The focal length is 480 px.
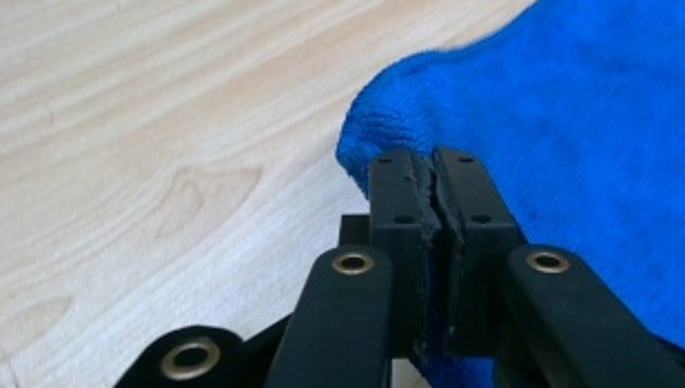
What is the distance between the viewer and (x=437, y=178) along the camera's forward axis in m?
0.107

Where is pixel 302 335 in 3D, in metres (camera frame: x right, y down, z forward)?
(-0.005, 0.018, 0.062)

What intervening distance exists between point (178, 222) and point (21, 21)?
123 millimetres

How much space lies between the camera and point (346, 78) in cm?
18.2

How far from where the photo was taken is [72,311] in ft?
0.477

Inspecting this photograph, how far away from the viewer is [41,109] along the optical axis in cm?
18.4

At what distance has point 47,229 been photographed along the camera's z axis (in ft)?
0.523

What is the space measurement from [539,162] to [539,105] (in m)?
0.025

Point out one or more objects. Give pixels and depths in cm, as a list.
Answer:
- blue cloth (675, 136): 15.8 cm

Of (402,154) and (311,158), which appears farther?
(311,158)

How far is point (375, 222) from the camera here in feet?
0.275

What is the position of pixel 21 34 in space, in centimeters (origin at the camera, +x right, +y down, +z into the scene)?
(-12.7, -6.4, 20.5)

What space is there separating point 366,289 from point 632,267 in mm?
107

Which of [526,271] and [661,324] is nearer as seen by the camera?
[526,271]

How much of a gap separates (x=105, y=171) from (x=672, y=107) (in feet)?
0.657

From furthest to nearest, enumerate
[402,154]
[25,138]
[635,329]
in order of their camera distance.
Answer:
[25,138] → [402,154] → [635,329]

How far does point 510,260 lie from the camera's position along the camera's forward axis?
75 millimetres

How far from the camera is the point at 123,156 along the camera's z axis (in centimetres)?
17.2
